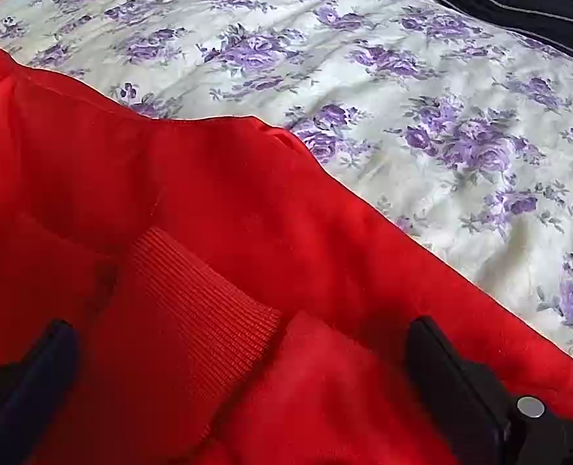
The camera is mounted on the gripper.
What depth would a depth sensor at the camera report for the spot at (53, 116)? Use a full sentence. The z-distance from the camera to the spot at (53, 116) is 0.181 m.
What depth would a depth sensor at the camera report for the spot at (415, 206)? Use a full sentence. The z-distance from the camera to the spot at (415, 206) is 0.165 m.
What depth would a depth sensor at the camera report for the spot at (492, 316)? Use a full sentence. The z-distance from the camera to the spot at (492, 316) is 0.111 m.
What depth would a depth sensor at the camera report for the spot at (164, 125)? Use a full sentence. The z-distance from the camera to the spot at (164, 125) is 0.182 m.
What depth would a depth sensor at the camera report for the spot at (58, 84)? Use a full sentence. The z-distance from the camera to the spot at (58, 84) is 0.198 m.
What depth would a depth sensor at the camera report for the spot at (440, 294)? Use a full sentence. The z-distance from the camera to the spot at (440, 294) is 0.119 m.
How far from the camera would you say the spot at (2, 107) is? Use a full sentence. The spot at (2, 107) lies at roughly 0.183 m from the camera.
